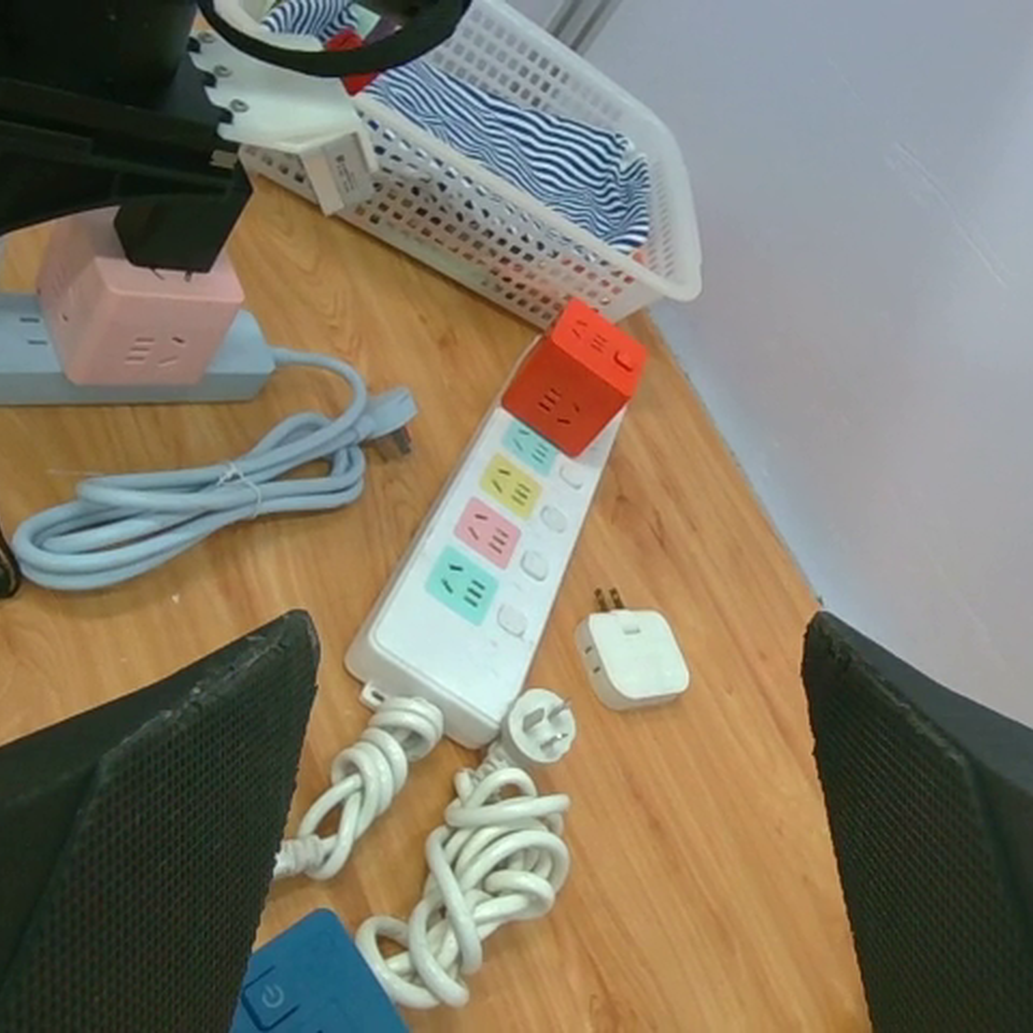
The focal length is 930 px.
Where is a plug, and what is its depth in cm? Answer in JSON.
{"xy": [631, 651], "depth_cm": 53.1}
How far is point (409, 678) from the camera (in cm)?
41.5
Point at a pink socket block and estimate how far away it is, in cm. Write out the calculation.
Pixel: (136, 321)
Edges: (39, 298), (242, 298)
Size in pixels = 242 - 39 = 203 px
Actual size ≈ 8.4 cm
Depth = focal length · actual size / size in pixels = 930 · 8.4 / 203 = 38.5 cm
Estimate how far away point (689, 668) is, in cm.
57.8
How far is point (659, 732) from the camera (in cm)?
53.1
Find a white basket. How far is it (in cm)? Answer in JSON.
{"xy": [446, 209], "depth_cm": 58.7}
